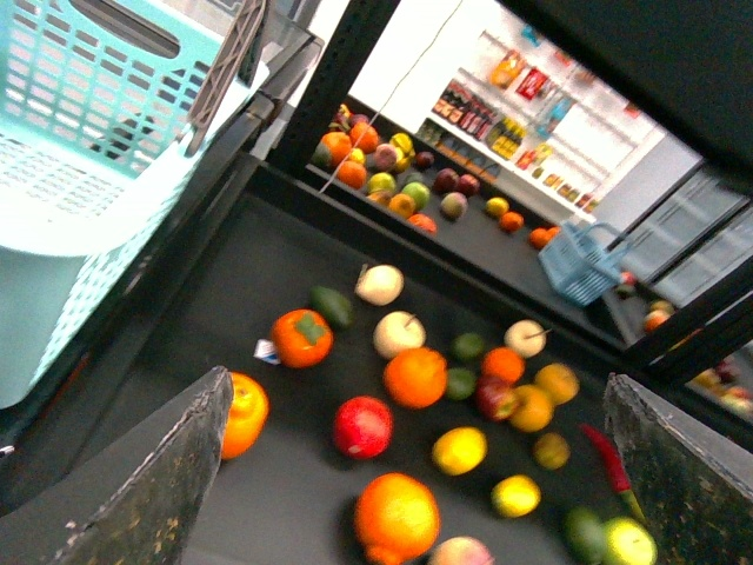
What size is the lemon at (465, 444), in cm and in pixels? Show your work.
Actual span ≈ 8.5 cm
Edge pixels: (440, 469), (480, 430)
Apparent span = sqrt((480 - 440)^2 + (469 - 430)^2) = 56 px
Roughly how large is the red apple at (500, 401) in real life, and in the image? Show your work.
Actual span ≈ 7.6 cm
Edge pixels: (476, 389), (514, 408)
Apparent span = sqrt((514 - 476)^2 + (408 - 389)^2) = 42 px
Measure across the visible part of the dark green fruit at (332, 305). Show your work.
Actual span ≈ 8.7 cm
Edge pixels: (314, 287), (350, 324)
Apparent span = sqrt((350 - 314)^2 + (324 - 287)^2) = 52 px
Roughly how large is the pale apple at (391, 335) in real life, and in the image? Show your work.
Actual span ≈ 8.6 cm
Edge pixels: (374, 342), (420, 324)
Apparent span = sqrt((420 - 374)^2 + (342 - 324)^2) = 49 px
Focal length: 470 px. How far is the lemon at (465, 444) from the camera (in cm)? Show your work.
Depth = focal length * actual span / apparent span = 470 * 8.5 / 56 = 71.3 cm
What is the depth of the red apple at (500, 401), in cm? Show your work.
Depth = focal length * actual span / apparent span = 470 * 7.6 / 42 = 85.0 cm
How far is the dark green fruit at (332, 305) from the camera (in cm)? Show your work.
Depth = focal length * actual span / apparent span = 470 * 8.7 / 52 = 78.6 cm
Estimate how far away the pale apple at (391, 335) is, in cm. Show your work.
Depth = focal length * actual span / apparent span = 470 * 8.6 / 49 = 82.5 cm
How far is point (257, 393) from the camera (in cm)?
52.9
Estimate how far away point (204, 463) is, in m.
0.088
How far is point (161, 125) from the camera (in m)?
0.495
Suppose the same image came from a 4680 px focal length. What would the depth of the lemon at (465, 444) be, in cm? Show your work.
Depth = focal length * actual span / apparent span = 4680 * 8.5 / 56 = 710.4 cm
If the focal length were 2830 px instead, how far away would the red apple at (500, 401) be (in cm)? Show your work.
Depth = focal length * actual span / apparent span = 2830 * 7.6 / 42 = 512.1 cm
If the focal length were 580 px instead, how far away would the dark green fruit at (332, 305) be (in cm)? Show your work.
Depth = focal length * actual span / apparent span = 580 * 8.7 / 52 = 97.0 cm
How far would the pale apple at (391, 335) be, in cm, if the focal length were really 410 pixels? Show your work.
Depth = focal length * actual span / apparent span = 410 * 8.6 / 49 = 72.0 cm
